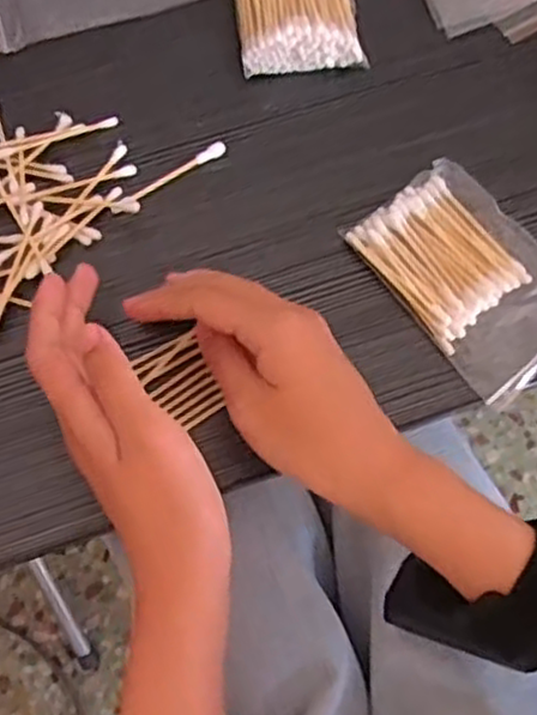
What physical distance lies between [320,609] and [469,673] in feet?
0.25

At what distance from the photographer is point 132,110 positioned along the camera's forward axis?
44.7 centimetres

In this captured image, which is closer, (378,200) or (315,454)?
(315,454)

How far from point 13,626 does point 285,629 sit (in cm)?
52.7

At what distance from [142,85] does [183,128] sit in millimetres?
38

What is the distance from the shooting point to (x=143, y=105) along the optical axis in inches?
17.67

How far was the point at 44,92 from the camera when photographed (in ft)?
1.48

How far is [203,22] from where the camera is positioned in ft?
1.55

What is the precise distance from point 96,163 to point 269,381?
0.18 m

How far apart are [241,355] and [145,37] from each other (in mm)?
226

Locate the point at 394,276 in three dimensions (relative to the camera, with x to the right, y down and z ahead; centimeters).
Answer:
(6.3, -4.1, 41.1)

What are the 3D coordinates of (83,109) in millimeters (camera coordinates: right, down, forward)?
(-102, -137, 447)

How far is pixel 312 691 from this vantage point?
378 millimetres

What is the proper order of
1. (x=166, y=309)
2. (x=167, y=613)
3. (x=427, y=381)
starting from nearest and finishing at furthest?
1. (x=167, y=613)
2. (x=166, y=309)
3. (x=427, y=381)

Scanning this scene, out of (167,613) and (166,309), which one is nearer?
(167,613)

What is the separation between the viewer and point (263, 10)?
1.465 feet

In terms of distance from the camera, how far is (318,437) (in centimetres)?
32.6

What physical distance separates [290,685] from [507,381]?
0.18 m

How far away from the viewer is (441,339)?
0.40 m

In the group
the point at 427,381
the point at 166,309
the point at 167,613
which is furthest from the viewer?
the point at 427,381

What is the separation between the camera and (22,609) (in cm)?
82.3

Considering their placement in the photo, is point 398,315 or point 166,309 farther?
point 398,315

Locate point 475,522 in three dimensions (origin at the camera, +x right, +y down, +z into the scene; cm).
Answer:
(8.1, 6.5, 32.0)
